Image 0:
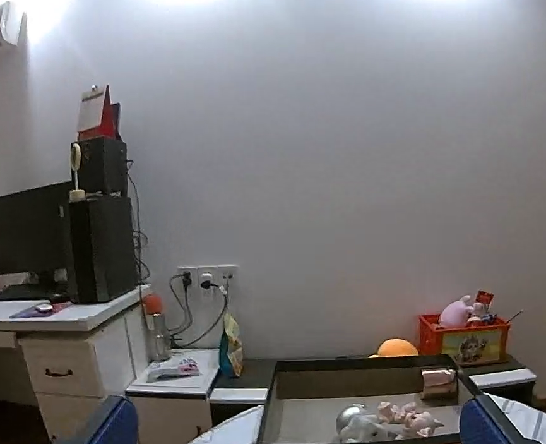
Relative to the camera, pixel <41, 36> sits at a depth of 1.60 metres.
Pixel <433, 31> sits 1.45 metres from the camera.
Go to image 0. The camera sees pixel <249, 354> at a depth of 1.53 metres.
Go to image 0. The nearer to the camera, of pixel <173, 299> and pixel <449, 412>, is pixel <449, 412>.
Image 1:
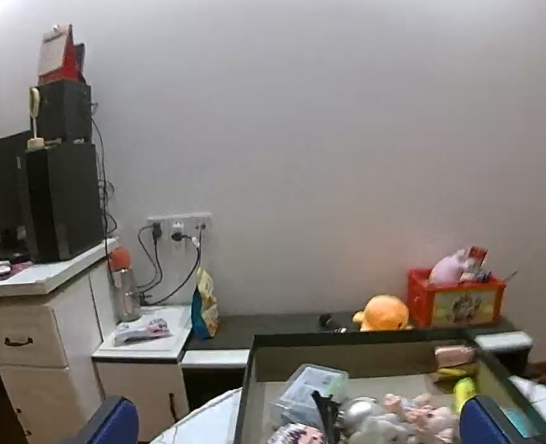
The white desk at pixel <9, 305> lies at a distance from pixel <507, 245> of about 1.77 metres.
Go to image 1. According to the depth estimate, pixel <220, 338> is 1.25 metres from the camera.
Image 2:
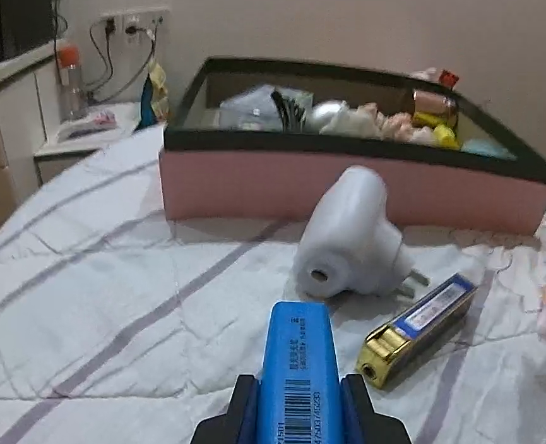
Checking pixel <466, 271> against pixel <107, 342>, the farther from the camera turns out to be pixel <466, 271>.
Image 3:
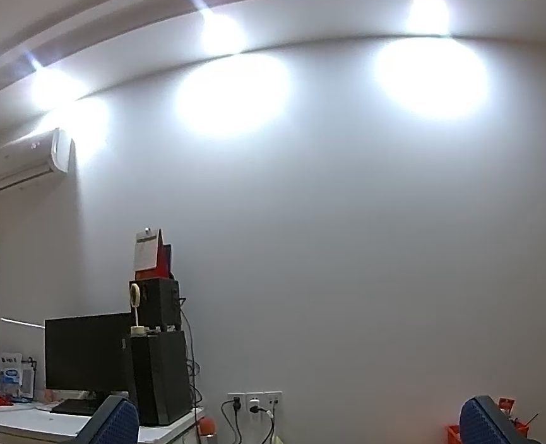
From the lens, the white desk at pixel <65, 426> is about 1.26 metres away.
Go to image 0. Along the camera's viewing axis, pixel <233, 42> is 1.51 metres out.
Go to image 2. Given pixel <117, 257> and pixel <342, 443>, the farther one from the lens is pixel <117, 257>.
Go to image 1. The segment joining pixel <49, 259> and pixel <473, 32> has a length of 1.73 metres.
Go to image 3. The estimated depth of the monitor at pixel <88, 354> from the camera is 1.59 metres.
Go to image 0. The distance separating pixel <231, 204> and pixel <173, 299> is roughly 0.45 metres.
